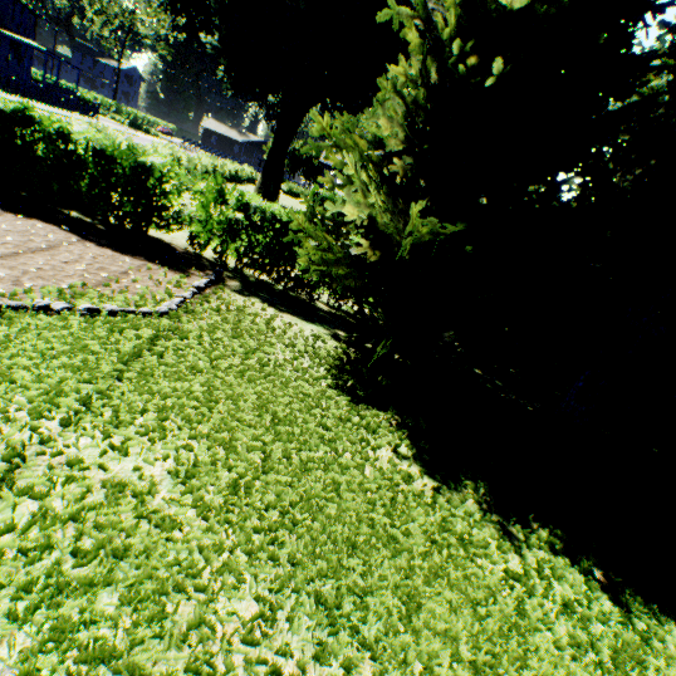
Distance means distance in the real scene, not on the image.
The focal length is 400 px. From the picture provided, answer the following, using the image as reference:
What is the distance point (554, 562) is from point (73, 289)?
6.78 meters

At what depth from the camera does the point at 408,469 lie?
4.70 m

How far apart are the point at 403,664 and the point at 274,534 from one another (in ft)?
3.92

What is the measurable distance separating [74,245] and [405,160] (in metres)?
6.00

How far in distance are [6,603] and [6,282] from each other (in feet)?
14.8

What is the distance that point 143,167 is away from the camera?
28.0 ft

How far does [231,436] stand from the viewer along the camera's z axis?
12.8 feet

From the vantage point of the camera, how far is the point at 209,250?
34.6 feet

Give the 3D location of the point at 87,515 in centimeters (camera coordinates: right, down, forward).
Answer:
(-169, 119, 262)

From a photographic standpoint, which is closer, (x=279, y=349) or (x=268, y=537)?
(x=268, y=537)

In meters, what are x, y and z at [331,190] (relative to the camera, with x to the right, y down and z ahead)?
(-0.13, -2.55, 7.01)

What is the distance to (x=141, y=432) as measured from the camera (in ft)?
11.6

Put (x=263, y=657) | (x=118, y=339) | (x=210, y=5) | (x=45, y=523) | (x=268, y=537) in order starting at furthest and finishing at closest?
(x=210, y=5), (x=118, y=339), (x=268, y=537), (x=45, y=523), (x=263, y=657)

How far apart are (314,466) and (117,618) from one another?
2.12m

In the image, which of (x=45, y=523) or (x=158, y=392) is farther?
(x=158, y=392)

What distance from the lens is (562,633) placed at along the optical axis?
340 centimetres

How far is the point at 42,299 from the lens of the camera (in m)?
4.75

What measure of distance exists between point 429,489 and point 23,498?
374cm

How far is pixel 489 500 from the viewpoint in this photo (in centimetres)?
471

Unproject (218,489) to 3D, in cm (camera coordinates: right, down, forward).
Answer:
(-100, 126, 329)

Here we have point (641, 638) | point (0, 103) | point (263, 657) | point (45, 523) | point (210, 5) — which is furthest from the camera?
point (210, 5)

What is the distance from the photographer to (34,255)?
6165 millimetres

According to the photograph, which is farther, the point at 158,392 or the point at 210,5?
the point at 210,5
